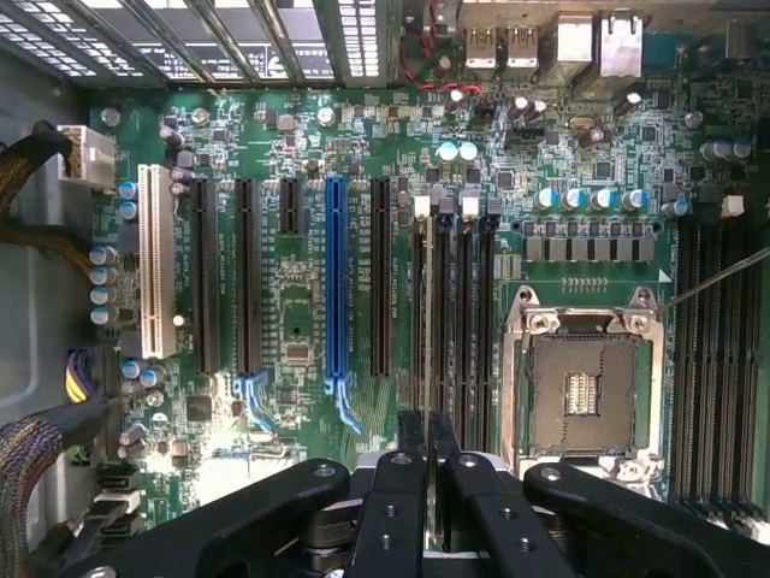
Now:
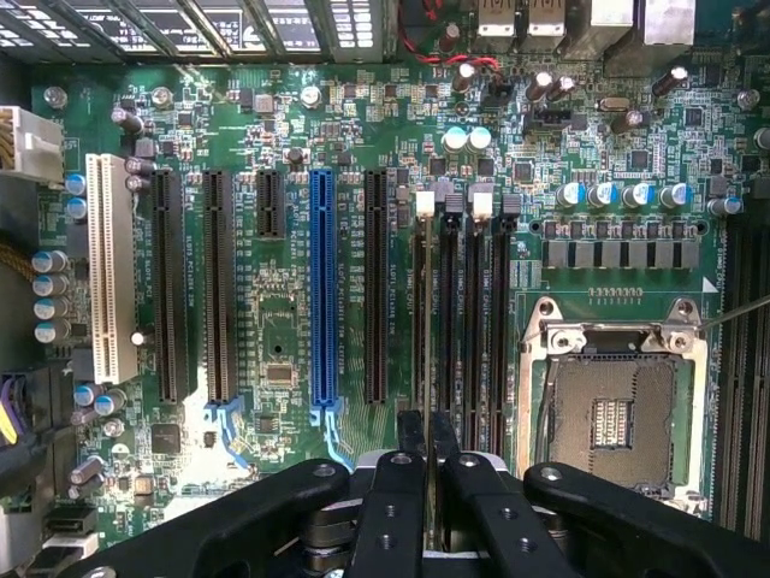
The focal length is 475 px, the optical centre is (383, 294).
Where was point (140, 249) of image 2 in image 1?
[179, 245]
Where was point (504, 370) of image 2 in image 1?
[490, 348]
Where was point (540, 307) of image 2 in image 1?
[520, 294]
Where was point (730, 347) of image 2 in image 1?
[682, 328]
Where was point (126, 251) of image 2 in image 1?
[169, 246]
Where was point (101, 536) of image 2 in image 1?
[142, 493]
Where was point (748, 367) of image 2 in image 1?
[698, 346]
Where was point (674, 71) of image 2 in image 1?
[629, 96]
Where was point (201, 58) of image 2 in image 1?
[233, 84]
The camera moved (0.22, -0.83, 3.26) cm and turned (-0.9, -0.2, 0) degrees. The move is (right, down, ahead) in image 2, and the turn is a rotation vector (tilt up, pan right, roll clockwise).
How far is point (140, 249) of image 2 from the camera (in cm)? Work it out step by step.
Match in image 1: (179, 245)
Lens distortion: small
With the camera's turn undone = (179, 245) rotated by (0.9, 0.2, 0) degrees = (181, 238)
Disparity in x = 181 - 140 = 41 px
Pixels from centre = 181 - 383 = -202 px
Depth = (focal length * move right - pixels from centre * move ahead) / disparity = (475 * 0.22 - (-202) * 3.26) / 41 = (104.5 - (-658.52)) / 41 = 763.02 / 41 = 18.6 cm
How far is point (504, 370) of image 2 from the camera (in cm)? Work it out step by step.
Match in image 1: (490, 348)
Lens distortion: small
With the camera's turn undone = (490, 348) rotated by (0.9, 0.2, 0) degrees = (492, 340)
Disparity in y = 340 - 370 = -30 px
Pixels from centre = 340 - 294 = 46 px
Depth = (focal length * move down - pixels from centre * move ahead) / disparity = (475 * (-0.83) - 46 * 3.26) / (-30) = (-394.25 - 149.96) / (-30) = -544.21 / (-30) = 18.1 cm
